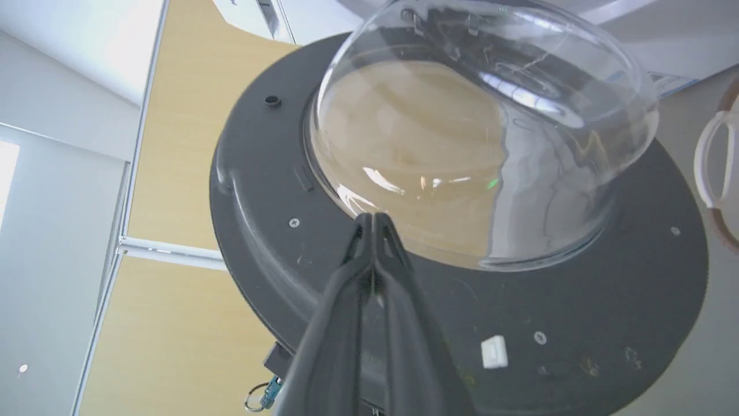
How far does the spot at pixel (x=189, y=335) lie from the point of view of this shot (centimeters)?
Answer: 74.7 centimeters
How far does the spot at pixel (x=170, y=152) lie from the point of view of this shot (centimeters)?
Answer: 81.6 centimeters
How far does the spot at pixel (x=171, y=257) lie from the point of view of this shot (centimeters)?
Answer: 77.6 centimeters
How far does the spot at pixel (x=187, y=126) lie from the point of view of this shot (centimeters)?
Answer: 82.7 centimeters
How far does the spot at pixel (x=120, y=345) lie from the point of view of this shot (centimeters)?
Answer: 73.7 centimeters
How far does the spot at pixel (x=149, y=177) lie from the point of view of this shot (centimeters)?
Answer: 80.5 centimeters
